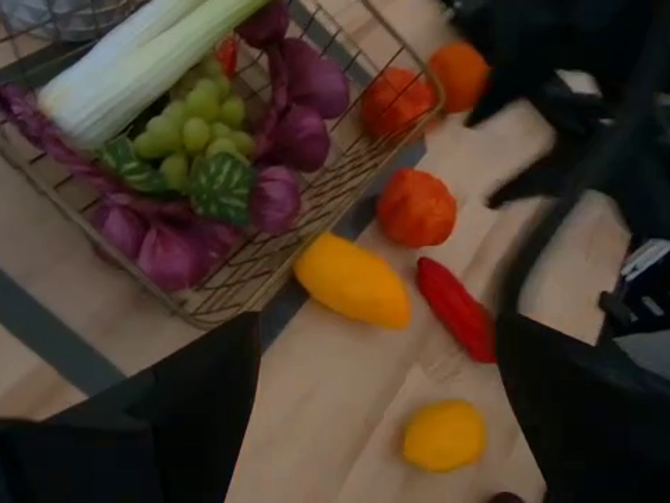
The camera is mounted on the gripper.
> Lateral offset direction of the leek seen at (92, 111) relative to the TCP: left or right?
left
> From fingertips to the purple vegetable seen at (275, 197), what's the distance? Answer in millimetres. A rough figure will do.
229
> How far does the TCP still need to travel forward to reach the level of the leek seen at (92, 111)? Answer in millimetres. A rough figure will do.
203
